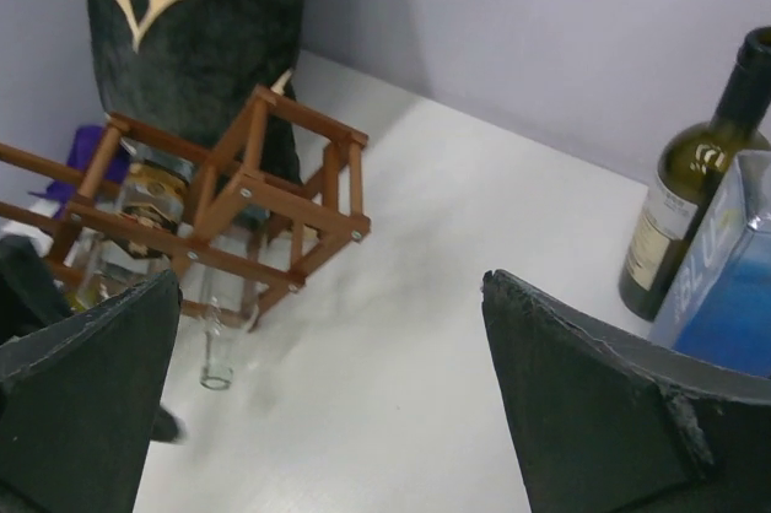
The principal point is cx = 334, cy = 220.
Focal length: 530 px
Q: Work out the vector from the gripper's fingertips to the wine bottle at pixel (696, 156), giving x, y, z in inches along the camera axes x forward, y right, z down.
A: (9.3, 10.5, -2.5)
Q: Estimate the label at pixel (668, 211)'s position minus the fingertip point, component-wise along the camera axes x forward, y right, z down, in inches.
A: (10.4, 10.4, -0.9)
